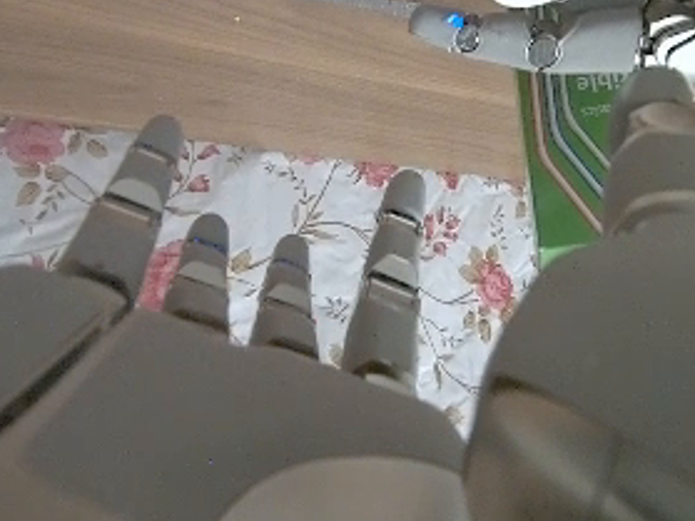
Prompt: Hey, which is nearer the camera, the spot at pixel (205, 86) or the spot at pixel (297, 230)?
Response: The spot at pixel (205, 86)

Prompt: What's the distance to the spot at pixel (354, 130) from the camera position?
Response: 585 millimeters

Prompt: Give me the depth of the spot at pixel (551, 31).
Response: 217 millimeters

